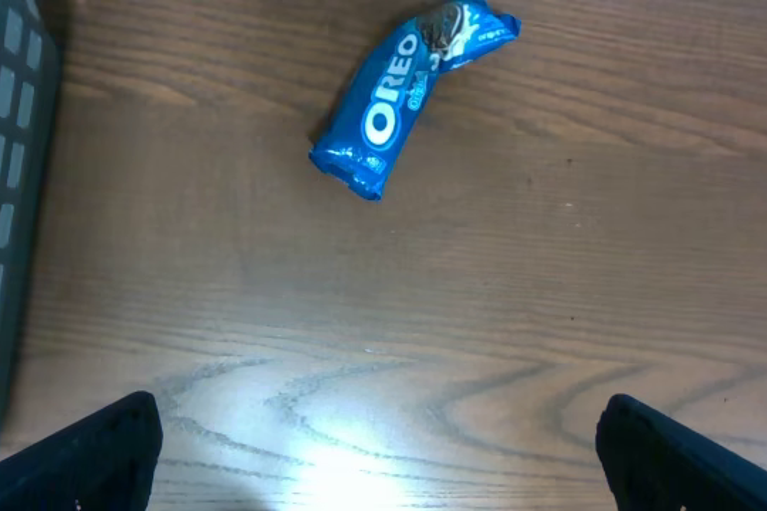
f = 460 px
Q1. Along the viewing direction, how far away is the blue Oreo pack? In centimeters, please.
A1. 32 centimeters.

Q2. What lateral offset separates the blue Oreo pack from the gripper's fingertips? In centimeters, please.
A2. Right: 4 centimeters.

Q3. From the wrist camera's point of view, how high or low is the blue Oreo pack relative to the gripper's aim? In centimeters, please.
A3. Up: 7 centimeters.

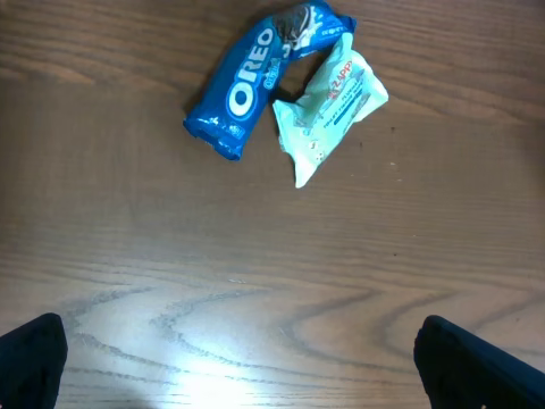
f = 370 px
Q4. Along the viewing direction, how far away is the snack @ (345,92)? In centimeters, please.
A4. 32 centimeters.

Q5. What lateral offset separates the blue Oreo pack from the gripper's fingertips? In centimeters, please.
A5. Right: 6 centimeters.

Q6. From the wrist camera's point of view, how high or low is the blue Oreo pack relative to the gripper's aim? In centimeters, please.
A6. Up: 7 centimeters.

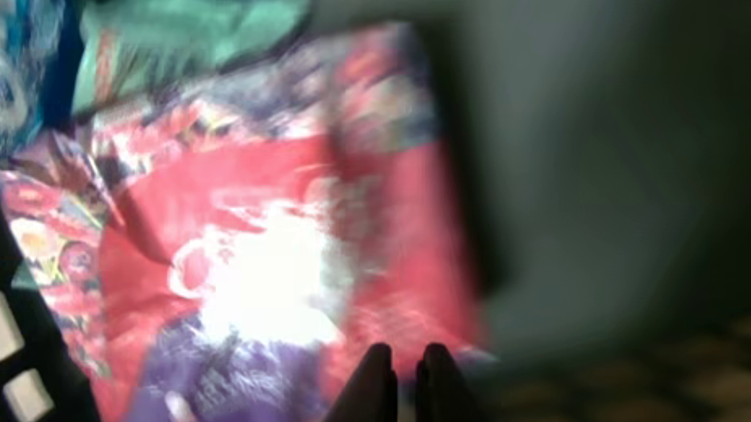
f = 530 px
Q7. Along the viewing direction, how far away is the blue packet @ (5,96)? In centimeters, please.
A7. 19 centimeters.

Q8. What lateral offset separates the blue packet @ (5,96) from the gripper's fingertips? In centimeters, please.
A8. Left: 14 centimeters.

Q9. From the wrist camera's point of view, how high or low is the blue packet @ (5,96) relative to the gripper's aim? In centimeters, please.
A9. Up: 2 centimeters.

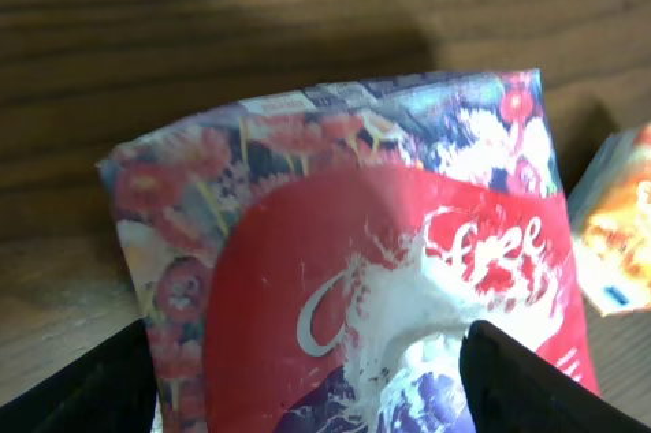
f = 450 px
Q10. Along the viewing direction, how far away is the packet @ (339,209)? In centimeters, please.
A10. 9 centimeters.

Q11. What lateral offset separates the snack @ (640,198) from the gripper's fingertips? In centimeters, please.
A11. Right: 13 centimeters.

Q12. From the wrist camera's point of view, how high or low is the packet @ (339,209) relative to the gripper's aim? In centimeters, please.
A12. Up: 3 centimeters.

